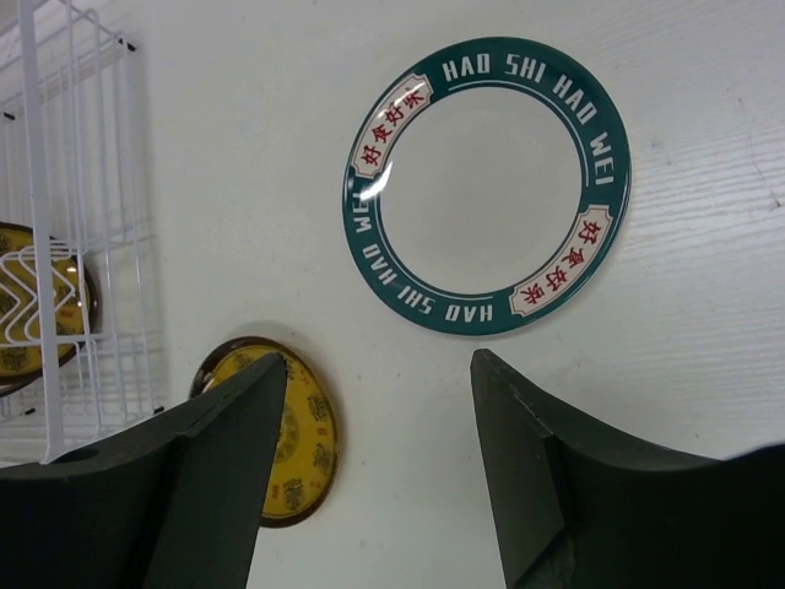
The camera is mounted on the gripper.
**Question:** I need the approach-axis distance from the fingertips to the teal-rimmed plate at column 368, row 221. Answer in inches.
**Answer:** 7 inches

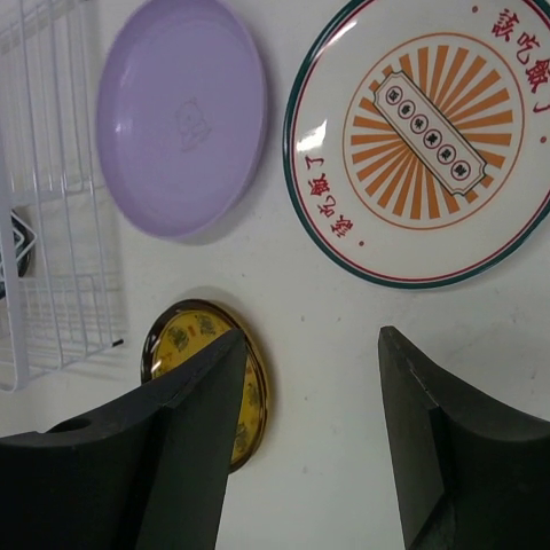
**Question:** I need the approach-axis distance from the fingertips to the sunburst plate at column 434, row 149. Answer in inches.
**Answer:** 6 inches

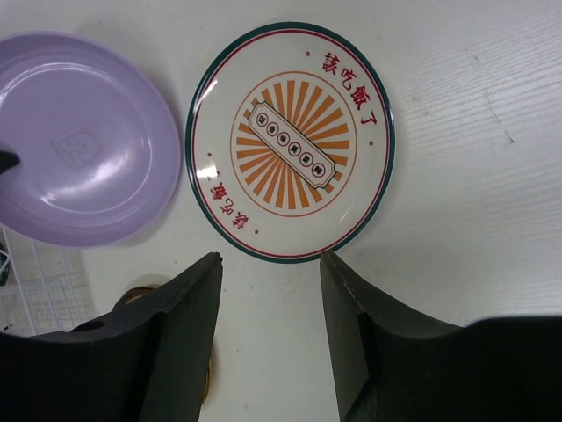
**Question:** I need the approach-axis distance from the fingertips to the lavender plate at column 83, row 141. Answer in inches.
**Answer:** 7 inches

